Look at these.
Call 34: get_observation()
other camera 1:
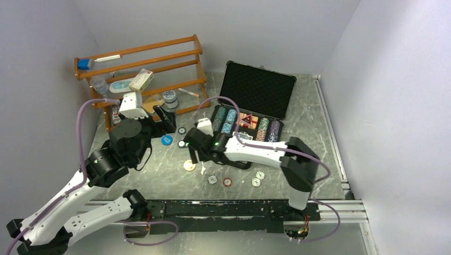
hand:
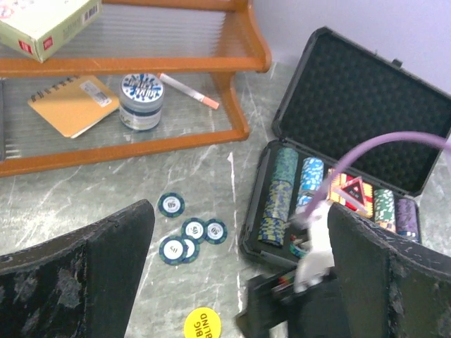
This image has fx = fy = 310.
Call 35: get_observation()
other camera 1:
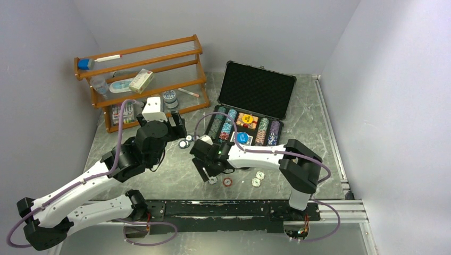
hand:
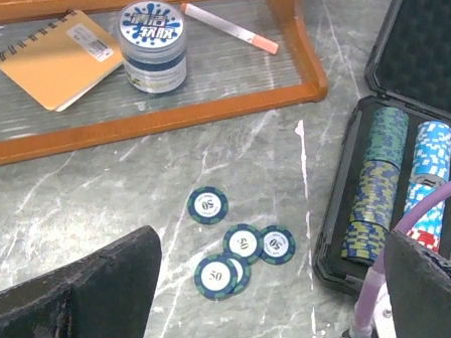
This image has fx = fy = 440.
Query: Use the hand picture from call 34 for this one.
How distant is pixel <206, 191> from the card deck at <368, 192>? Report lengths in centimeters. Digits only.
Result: 29.4
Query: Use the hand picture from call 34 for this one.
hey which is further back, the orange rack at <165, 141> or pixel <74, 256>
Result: orange rack at <165, 141>
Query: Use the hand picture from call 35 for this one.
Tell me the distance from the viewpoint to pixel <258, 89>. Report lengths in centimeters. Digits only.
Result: 51.3
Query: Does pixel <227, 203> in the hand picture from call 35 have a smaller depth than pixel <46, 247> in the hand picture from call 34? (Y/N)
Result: N
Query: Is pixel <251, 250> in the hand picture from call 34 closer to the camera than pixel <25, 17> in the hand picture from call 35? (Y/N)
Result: Y
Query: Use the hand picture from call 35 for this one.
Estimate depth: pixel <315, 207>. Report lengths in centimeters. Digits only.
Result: 45.5
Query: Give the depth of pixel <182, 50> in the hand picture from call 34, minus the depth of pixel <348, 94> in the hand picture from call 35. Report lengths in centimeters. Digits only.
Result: -9.4
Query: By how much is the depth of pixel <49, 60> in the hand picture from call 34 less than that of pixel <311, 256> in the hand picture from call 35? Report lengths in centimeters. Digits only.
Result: 8.2
